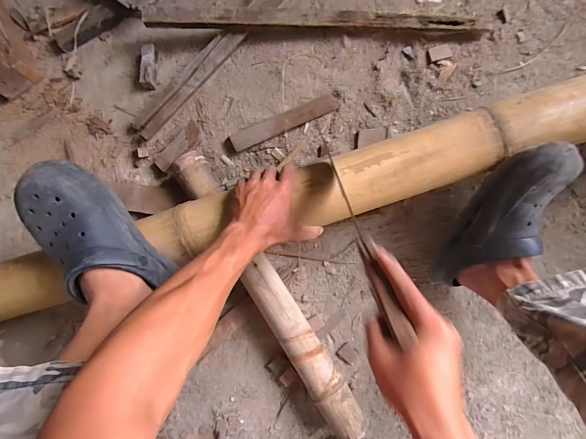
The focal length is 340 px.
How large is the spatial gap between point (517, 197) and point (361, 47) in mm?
391

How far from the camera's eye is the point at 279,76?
0.648 metres

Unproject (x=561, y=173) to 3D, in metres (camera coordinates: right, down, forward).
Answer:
(0.347, -0.060, 0.443)

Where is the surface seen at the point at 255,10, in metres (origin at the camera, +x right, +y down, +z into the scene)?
(-0.067, -0.376, 0.617)

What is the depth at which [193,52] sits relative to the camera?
26.81 inches

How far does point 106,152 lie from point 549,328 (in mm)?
772

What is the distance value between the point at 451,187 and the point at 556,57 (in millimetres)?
314

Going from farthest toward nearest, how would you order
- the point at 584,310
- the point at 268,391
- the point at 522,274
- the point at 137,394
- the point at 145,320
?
the point at 268,391
the point at 522,274
the point at 584,310
the point at 145,320
the point at 137,394

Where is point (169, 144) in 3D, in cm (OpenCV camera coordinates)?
(-23.7, -14.3, 65.5)

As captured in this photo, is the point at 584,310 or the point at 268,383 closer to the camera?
the point at 584,310

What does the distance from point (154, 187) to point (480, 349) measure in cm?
67.1

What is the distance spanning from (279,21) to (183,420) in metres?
0.755

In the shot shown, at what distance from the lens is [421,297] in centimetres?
29.9

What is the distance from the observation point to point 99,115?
672 millimetres

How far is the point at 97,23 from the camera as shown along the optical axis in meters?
0.680

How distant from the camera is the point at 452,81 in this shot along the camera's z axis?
65.0cm

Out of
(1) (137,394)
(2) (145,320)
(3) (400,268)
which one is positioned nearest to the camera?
(1) (137,394)

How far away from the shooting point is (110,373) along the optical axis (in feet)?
0.768

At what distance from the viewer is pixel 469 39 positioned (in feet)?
2.112

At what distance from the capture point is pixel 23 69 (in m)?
0.654

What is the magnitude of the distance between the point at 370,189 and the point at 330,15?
0.349m

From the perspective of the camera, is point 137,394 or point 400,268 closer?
point 137,394
